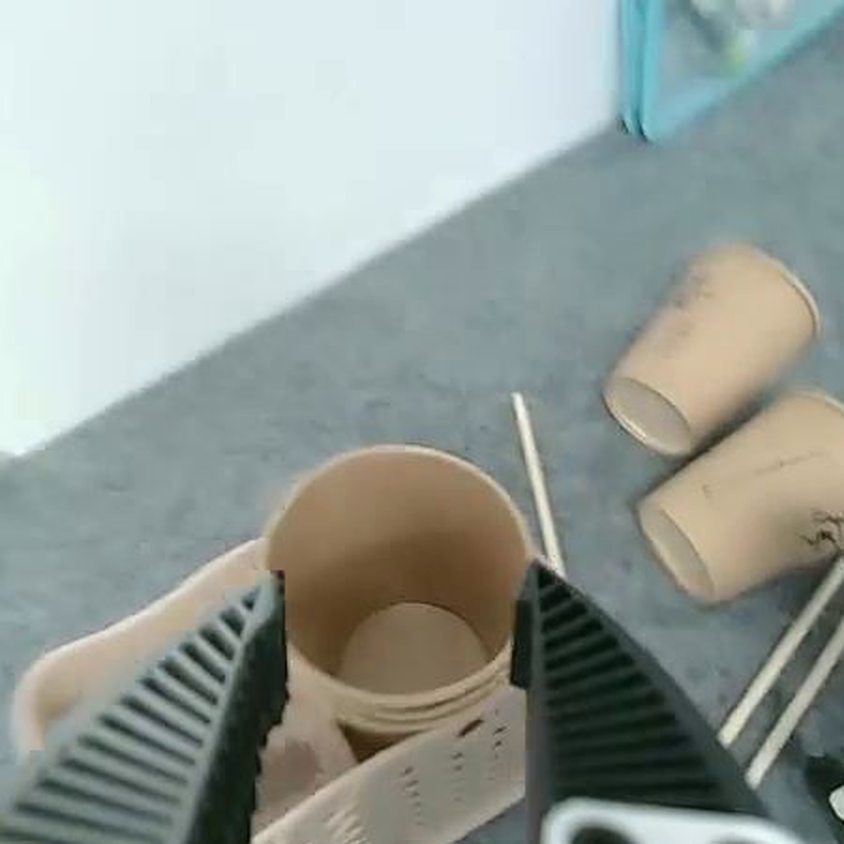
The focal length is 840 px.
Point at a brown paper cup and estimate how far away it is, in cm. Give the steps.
Pixel: (739, 317)
Edge pixels: (625, 429), (786, 268)
Apparent span = √((786 - 625)² + (429 - 268)²) = 228 px
Actual span ≈ 11.1 cm
Distance = focal length × actual span / apparent span = 840 × 11.1 / 228 = 40.9 cm
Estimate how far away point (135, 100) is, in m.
0.419
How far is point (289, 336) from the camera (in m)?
0.484
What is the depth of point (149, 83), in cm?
41.7
